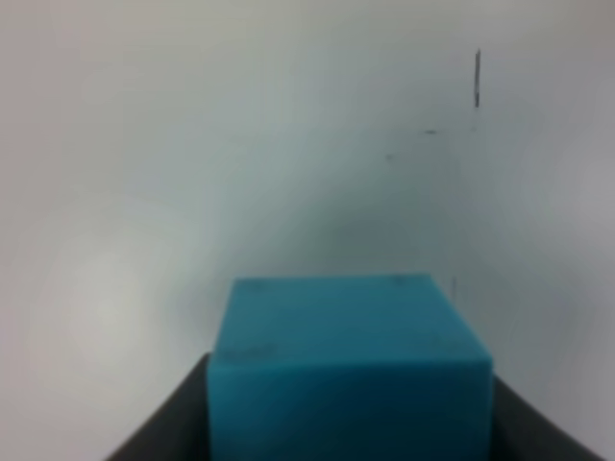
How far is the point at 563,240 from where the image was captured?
0.223 m

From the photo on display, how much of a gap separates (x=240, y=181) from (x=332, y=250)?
0.042 m

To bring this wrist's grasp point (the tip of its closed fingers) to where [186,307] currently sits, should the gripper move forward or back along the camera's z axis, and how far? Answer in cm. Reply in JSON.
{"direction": "forward", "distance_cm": 9.3}

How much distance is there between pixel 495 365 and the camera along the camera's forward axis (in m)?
0.224

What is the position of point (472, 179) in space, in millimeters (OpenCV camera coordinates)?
(60, -20, 219)

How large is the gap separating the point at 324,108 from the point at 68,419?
0.148m

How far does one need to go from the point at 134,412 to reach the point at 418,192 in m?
0.140

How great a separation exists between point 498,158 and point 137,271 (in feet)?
0.453

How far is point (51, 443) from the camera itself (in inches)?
3.33

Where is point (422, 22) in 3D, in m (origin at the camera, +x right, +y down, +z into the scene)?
(0.041, -0.076, 0.213)

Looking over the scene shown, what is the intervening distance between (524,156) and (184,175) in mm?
125

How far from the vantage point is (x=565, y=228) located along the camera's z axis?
0.730ft

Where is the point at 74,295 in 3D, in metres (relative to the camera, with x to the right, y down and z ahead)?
(-0.083, 0.023, 0.209)

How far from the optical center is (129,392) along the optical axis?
0.347 feet

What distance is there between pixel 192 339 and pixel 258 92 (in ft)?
0.303

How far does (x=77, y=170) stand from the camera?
0.677 feet

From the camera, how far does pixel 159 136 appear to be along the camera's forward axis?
0.208 meters

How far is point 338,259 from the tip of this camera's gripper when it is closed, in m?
0.099

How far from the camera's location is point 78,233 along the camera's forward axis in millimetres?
208

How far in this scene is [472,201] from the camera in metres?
0.219

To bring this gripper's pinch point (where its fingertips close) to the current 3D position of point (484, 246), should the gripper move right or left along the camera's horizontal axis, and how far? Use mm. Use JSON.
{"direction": "right", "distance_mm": 63}

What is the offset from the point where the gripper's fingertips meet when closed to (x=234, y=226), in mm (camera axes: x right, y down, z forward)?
(-30, -32, 92)
